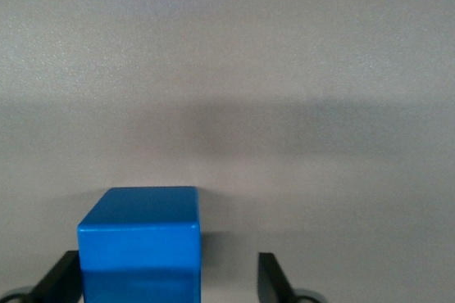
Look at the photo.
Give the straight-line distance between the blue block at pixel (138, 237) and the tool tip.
~5 centimeters
